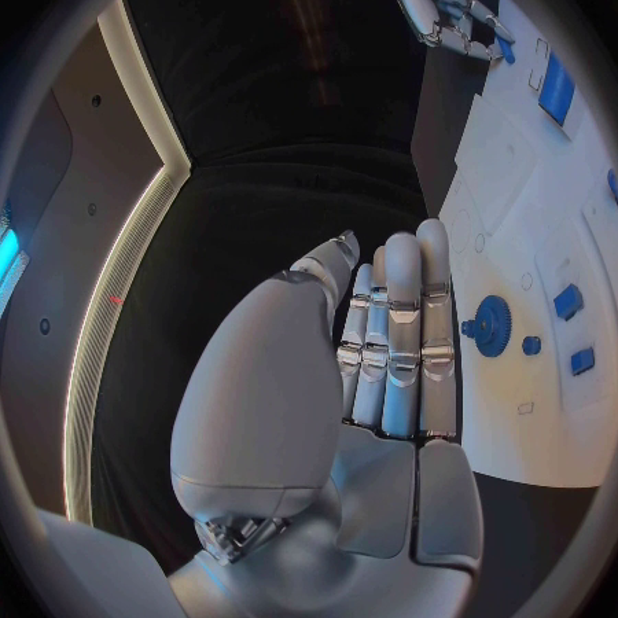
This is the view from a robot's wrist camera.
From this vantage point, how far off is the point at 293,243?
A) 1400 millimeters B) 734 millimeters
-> B) 734 millimeters
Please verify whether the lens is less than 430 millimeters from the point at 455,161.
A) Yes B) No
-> A) Yes
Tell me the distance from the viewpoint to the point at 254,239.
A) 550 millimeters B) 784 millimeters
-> B) 784 millimeters
